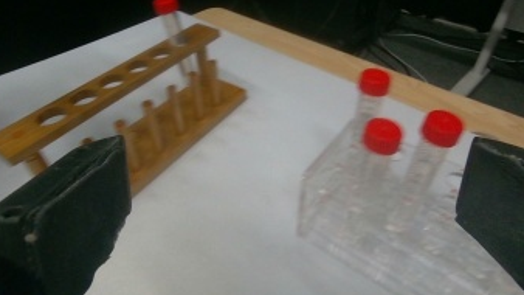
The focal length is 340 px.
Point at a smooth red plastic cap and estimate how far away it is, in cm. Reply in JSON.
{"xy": [374, 79], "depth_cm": 22.1}
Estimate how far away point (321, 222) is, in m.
0.26
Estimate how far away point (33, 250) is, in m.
0.06
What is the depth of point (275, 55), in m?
0.51
